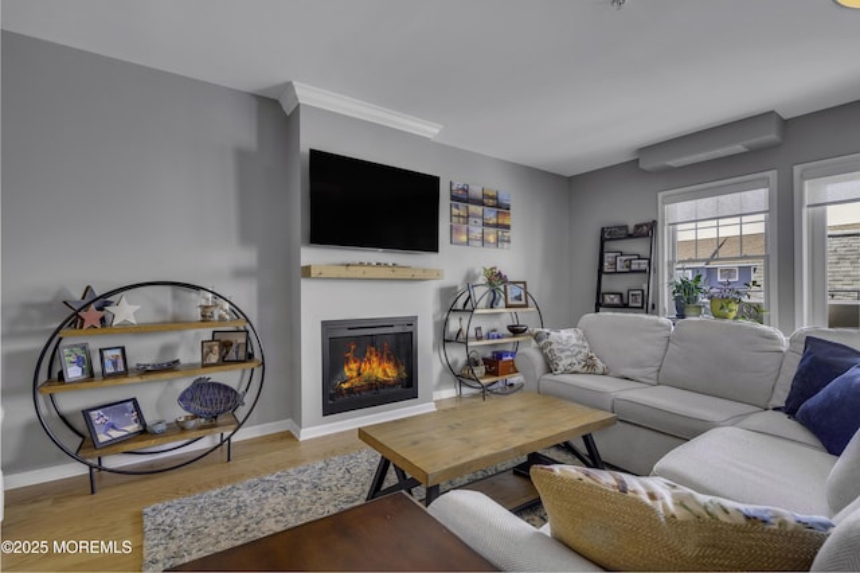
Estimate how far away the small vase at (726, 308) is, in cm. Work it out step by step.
Edges: (709, 308), (738, 308)
Actual span ~ 23.5 cm
Span in pixels = 738 - 709 = 29 px
Focal length ~ 400 px
Distance = focal length * actual span / span in pixels = 400 * 23.5 / 29 = 324.1 cm
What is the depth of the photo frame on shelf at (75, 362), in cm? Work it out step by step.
Edges: (73, 343), (79, 381)
Actual span ~ 22.1 cm
Span in pixels = sqrt((79 - 73)**2 + (381 - 343)**2) = 38 px
Distance = focal length * actual span / span in pixels = 400 * 22.1 / 38 = 232.6 cm
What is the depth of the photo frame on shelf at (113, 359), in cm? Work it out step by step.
Edges: (111, 346), (115, 376)
Actual span ~ 18.4 cm
Span in pixels = sqrt((115 - 111)**2 + (376 - 346)**2) = 30 px
Distance = focal length * actual span / span in pixels = 400 * 18.4 / 30 = 245.3 cm
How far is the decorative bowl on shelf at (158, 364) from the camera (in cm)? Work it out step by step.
Edges: (135, 369), (180, 363)
Actual span ~ 28.8 cm
Span in pixels = sqrt((180 - 135)**2 + (369 - 363)**2) = 45 px
Distance = focal length * actual span / span in pixels = 400 * 28.8 / 45 = 256.0 cm
